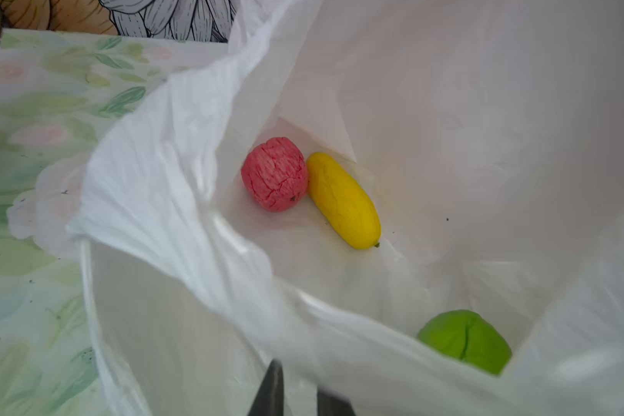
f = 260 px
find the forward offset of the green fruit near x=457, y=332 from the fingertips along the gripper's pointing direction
8.7 cm
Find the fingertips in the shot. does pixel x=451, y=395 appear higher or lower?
lower
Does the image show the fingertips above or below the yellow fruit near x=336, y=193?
below
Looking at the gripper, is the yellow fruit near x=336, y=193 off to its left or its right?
right
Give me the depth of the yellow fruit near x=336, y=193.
27.3 cm
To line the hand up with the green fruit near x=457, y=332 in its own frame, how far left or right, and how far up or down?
right by 13.0 cm; down by 8.0 cm
